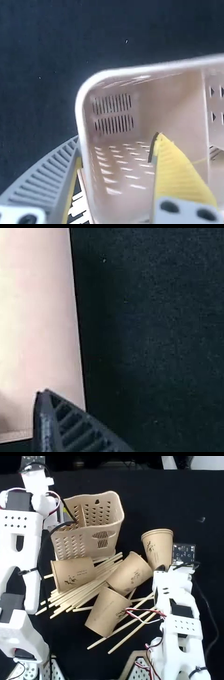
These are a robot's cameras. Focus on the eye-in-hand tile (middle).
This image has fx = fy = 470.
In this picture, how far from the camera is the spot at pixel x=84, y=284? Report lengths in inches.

7.8 in

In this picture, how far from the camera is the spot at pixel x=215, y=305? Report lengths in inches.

8.1 in

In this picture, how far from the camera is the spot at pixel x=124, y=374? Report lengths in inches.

7.4 in

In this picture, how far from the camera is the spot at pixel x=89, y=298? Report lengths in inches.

7.8 in

